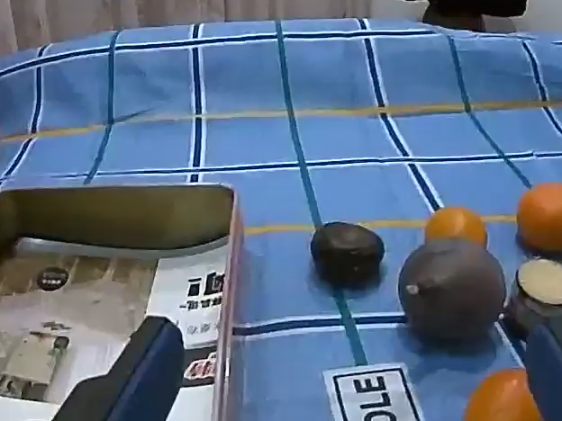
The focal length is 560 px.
In the camera image, which one lacks the other on its left side: the big purple fruit at column 450, row 291 or the dark round fruit at column 346, row 252? Answer in JSON.
Answer:
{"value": "the dark round fruit"}
In the camera image, which way does the gripper travel when it goes straight from the dark round fruit at column 346, row 252 over to the big purple fruit at column 450, row 291: right or left? Answer in JSON.
Answer:
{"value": "right"}
